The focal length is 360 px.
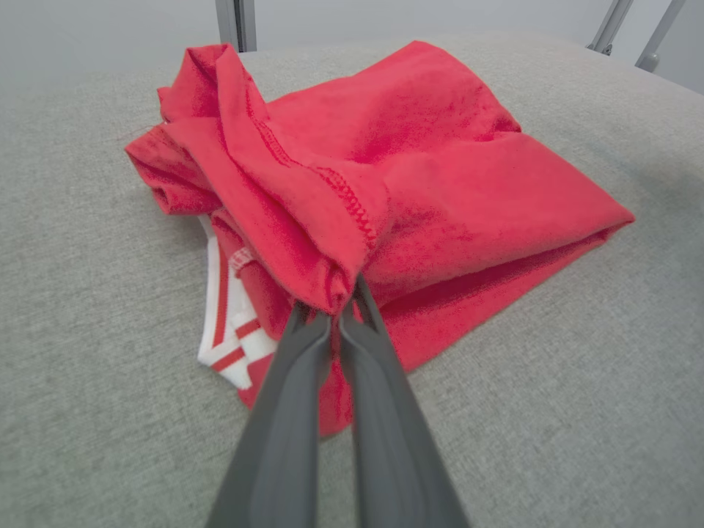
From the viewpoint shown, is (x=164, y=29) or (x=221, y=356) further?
(x=164, y=29)

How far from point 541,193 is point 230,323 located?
16.2 cm

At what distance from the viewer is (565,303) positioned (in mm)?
170

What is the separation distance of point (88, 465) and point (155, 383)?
1.14 inches

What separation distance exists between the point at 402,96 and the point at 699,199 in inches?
9.13

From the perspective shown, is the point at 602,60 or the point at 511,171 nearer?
the point at 511,171

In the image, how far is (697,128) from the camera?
0.331 meters

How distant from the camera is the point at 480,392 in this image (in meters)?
0.138

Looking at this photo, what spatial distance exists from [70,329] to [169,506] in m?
0.074

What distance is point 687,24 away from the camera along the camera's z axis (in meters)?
0.804

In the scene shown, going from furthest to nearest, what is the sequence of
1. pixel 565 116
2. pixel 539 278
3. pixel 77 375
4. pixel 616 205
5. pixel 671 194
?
pixel 565 116
pixel 671 194
pixel 616 205
pixel 539 278
pixel 77 375

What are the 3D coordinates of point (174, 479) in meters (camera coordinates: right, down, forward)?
(-0.054, 0.066, 0.107)

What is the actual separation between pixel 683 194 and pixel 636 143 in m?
0.064

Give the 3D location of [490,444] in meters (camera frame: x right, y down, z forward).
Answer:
(0.049, 0.063, 0.127)

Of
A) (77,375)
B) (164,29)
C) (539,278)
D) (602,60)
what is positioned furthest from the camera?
(164,29)

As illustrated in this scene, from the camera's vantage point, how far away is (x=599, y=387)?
0.475ft

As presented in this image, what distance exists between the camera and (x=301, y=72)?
0.294 meters

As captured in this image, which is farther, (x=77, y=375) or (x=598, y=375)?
(x=598, y=375)

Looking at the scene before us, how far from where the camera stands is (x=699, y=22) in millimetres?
785

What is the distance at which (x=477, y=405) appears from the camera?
0.135 meters

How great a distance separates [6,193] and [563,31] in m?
1.199

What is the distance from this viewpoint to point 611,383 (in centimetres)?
14.7

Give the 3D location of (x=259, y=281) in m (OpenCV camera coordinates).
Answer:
(-0.031, 0.006, 0.120)
